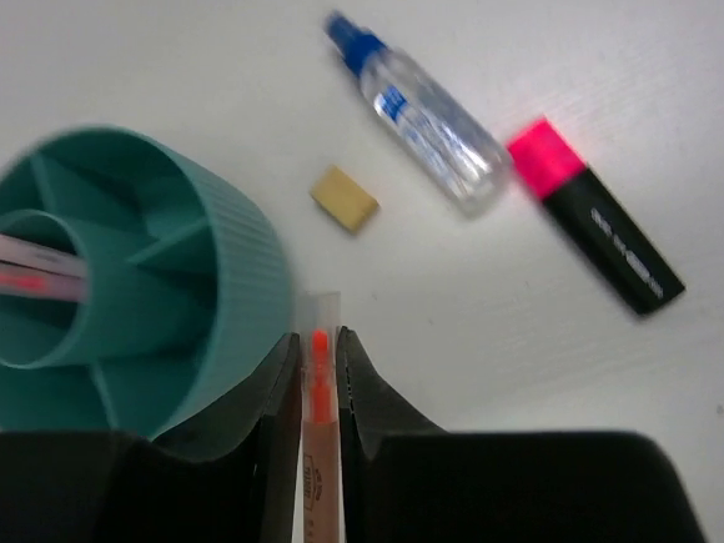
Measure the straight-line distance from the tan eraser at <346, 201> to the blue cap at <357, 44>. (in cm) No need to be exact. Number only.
8

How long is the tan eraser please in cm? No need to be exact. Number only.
3

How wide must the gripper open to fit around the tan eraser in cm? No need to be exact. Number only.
2

